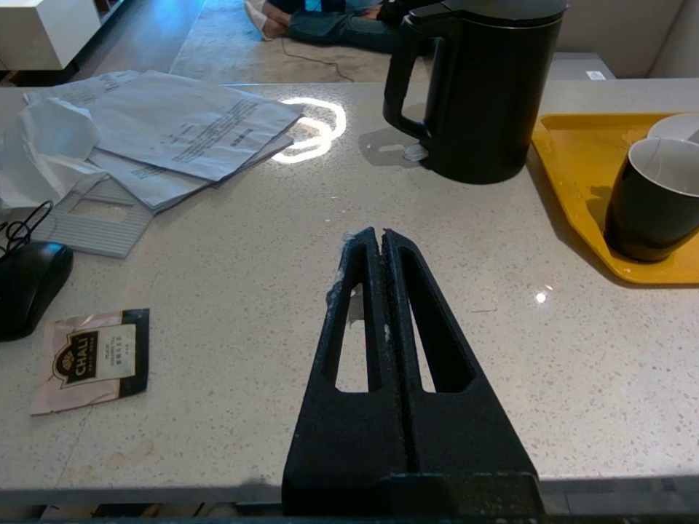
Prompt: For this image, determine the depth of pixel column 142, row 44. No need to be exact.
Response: 278 centimeters

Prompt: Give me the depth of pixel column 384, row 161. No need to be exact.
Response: 60 centimeters

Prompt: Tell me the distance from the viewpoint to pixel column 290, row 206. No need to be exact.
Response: 54 centimeters

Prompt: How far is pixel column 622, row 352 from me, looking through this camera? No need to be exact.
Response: 41 centimeters

